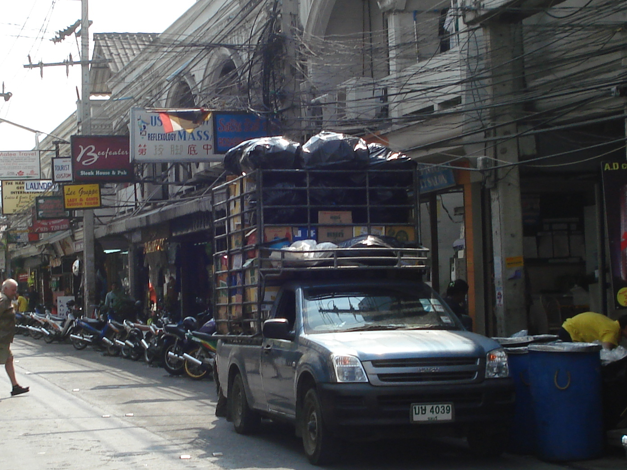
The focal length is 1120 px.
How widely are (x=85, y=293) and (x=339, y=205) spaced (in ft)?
71.8

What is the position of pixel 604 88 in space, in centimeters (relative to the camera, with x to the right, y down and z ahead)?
(331, -168, 1302)

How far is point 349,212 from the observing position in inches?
526

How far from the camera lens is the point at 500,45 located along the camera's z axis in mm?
15103

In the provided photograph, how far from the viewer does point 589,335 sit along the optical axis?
39.0 feet

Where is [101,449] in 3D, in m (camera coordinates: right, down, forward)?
(-2.26, 2.28, 11.80)

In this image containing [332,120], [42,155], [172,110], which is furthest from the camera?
[42,155]

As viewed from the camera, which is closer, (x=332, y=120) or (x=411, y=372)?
(x=411, y=372)

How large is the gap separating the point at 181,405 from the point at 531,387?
6.74m

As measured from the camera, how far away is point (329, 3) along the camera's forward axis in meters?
22.7

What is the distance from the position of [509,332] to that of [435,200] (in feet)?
21.5

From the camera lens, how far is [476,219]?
59.1ft

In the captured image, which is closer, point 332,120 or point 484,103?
point 484,103

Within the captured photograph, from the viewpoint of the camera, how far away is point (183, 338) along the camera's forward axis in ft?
69.7

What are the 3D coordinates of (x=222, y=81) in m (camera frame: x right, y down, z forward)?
(-2.11, -3.55, 25.86)

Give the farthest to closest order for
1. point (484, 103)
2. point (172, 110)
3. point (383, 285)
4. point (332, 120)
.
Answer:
point (172, 110) > point (332, 120) > point (484, 103) > point (383, 285)

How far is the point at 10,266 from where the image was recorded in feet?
202

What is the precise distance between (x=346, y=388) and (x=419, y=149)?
30.3 feet

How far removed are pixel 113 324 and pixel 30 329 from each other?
42.7 feet

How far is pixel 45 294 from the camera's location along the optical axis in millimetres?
55327

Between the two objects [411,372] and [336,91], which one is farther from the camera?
[336,91]

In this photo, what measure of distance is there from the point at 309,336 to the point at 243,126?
1178cm

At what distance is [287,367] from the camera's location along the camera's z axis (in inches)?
441
